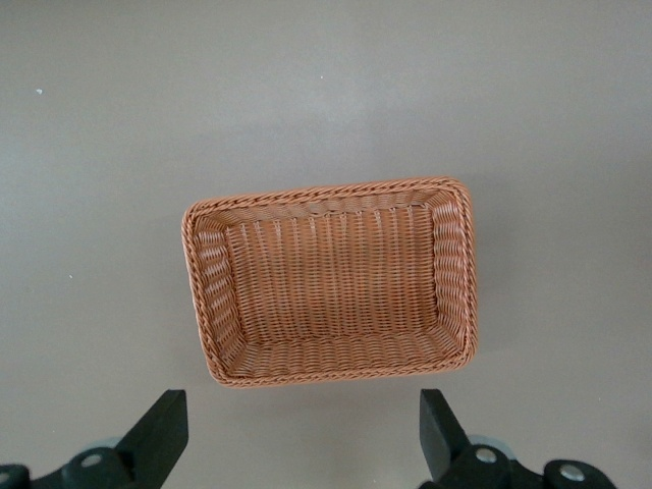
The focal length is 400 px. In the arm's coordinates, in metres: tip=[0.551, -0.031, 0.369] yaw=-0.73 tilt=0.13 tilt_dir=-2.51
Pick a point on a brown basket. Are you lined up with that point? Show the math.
Brown basket: pixel (327, 192)
Where the gripper would land: (328, 235)
Offset right in the picture ≈ 0.001 m
Offset up in the picture ≈ 0.060 m
Picture right, in the arm's axes = (cos(yaw), sin(yaw)) = (cos(-0.73), sin(-0.73)) = (0.745, -0.667)
Picture up, in the arm's axes = (-sin(yaw), cos(yaw)) = (0.667, 0.745)
Move = offset right × picture right + offset up × picture up = 0.001 × (0.745, -0.667) + 0.060 × (0.667, 0.745) = (0.041, 0.044) m
Goal = tip + move = (0.551, -0.031) + (0.041, 0.044) = (0.592, 0.013) m
Length of the move = √(0.041² + 0.044²) = 0.060 m
Lined up (within 0.02 m)? 0.060 ≥ 0.02, so no
